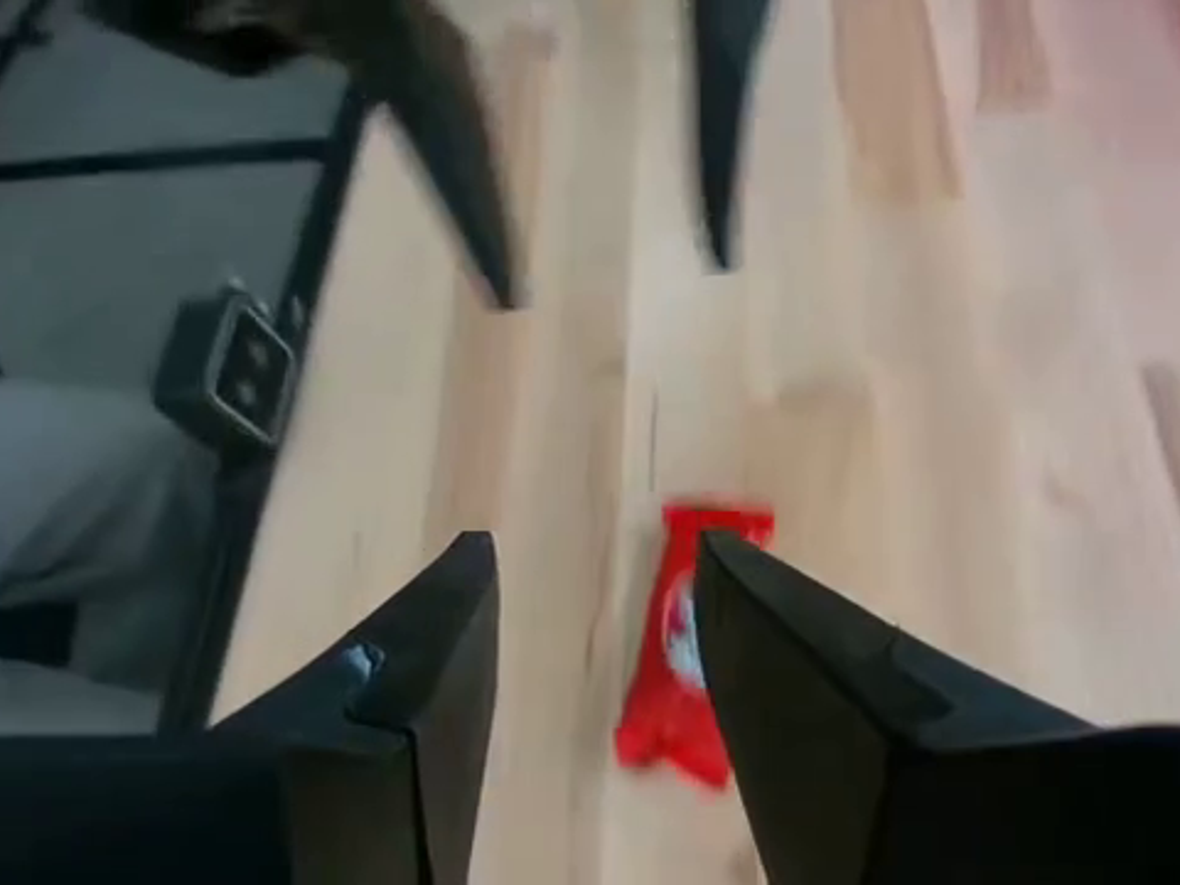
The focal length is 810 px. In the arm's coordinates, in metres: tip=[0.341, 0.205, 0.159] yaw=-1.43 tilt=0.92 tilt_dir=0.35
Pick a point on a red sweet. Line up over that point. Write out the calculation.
Red sweet: at (667, 728)
Where the gripper would land: (704, 749)
Offset right in the image ~ -0.010 m
Offset up in the image ~ 0.006 m
Image right, in the arm's axes = (cos(yaw), sin(yaw)) = (cos(-1.43), sin(-1.43)) = (0.140, -0.990)
Image up, in the arm's axes = (-sin(yaw), cos(yaw)) = (0.990, 0.140)
Move = offset right * image right + offset up * image up = -0.010 * (0.140, -0.990) + 0.006 * (0.990, 0.140) = (0.005, 0.011) m
Target = tip + move = (0.341, 0.205) + (0.005, 0.011) = (0.346, 0.216) m
Length of the move = sqrt(0.005**2 + 0.011**2) = 0.012 m
Lined up before the move (within 0.02 m)? 0.012 < 0.02, so yes
